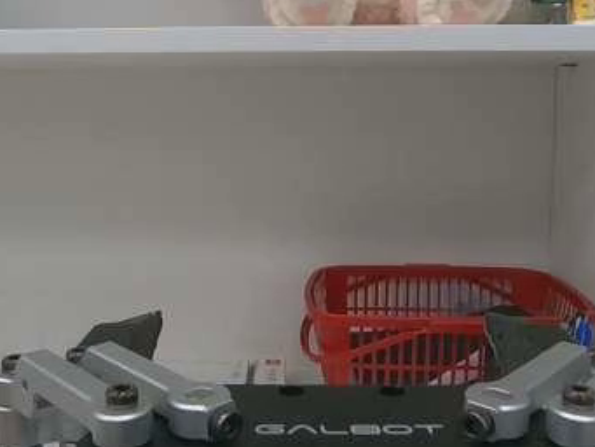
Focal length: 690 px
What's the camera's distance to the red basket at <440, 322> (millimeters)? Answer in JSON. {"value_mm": 552}
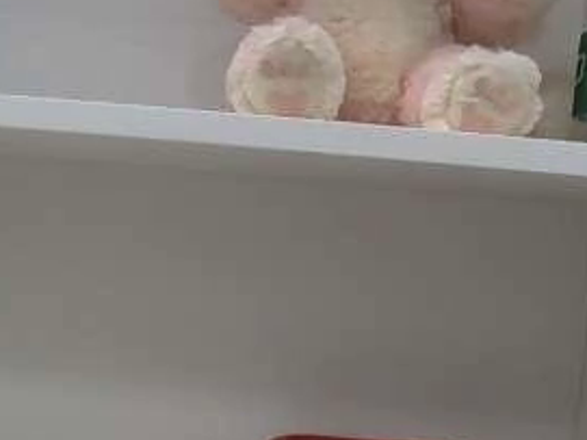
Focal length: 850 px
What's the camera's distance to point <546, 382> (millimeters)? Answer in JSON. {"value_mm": 684}
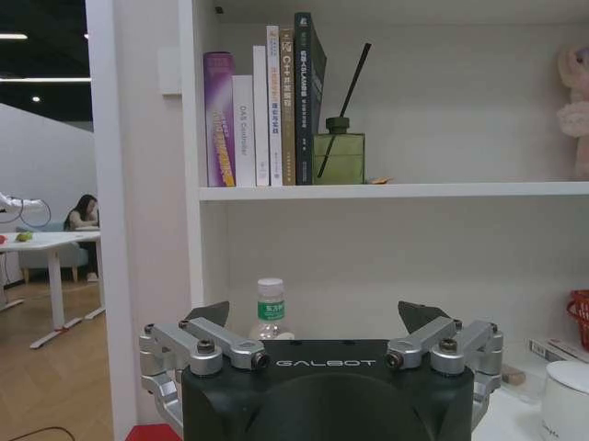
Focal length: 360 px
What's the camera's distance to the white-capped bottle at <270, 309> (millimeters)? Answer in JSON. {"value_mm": 531}
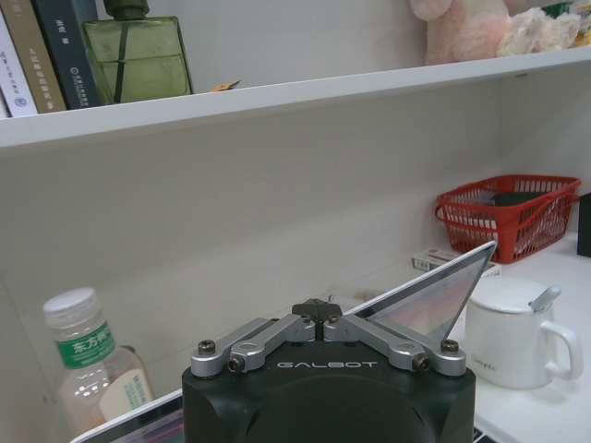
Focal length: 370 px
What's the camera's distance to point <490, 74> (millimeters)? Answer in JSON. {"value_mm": 436}
